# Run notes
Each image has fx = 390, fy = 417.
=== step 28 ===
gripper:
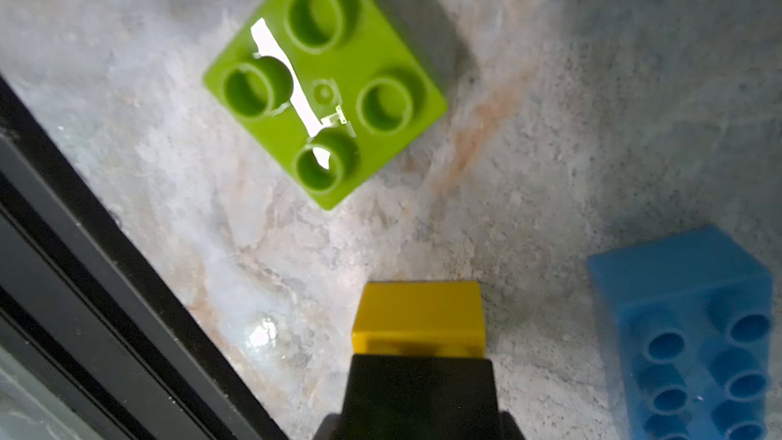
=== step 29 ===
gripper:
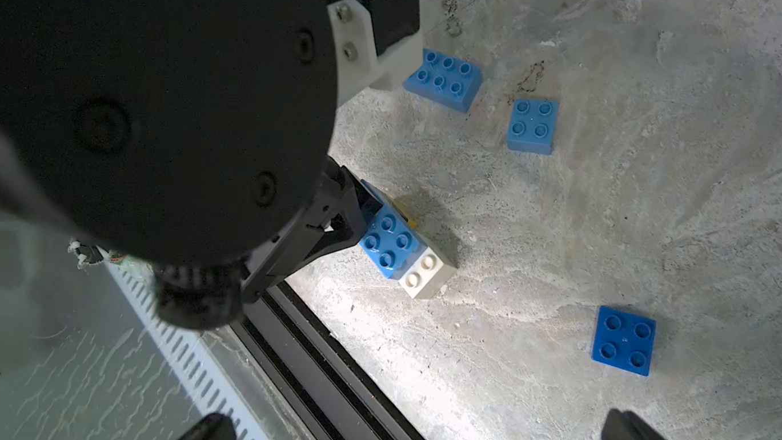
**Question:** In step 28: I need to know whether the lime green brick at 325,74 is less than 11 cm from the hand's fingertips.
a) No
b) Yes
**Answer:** b

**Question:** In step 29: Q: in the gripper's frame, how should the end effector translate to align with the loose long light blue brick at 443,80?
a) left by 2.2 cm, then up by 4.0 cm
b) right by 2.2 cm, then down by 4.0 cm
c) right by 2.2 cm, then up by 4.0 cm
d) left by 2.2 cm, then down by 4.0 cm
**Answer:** c

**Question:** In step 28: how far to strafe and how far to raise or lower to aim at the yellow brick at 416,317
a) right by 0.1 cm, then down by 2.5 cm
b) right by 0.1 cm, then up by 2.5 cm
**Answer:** b

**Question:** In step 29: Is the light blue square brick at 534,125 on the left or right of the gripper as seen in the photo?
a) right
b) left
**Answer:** a

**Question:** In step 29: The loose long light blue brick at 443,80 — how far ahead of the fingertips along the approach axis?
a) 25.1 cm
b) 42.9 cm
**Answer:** a

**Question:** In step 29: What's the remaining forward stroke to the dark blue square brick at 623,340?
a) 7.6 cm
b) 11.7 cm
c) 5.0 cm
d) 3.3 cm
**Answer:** b

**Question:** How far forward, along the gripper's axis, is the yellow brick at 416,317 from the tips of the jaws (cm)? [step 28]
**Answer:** 1.1 cm

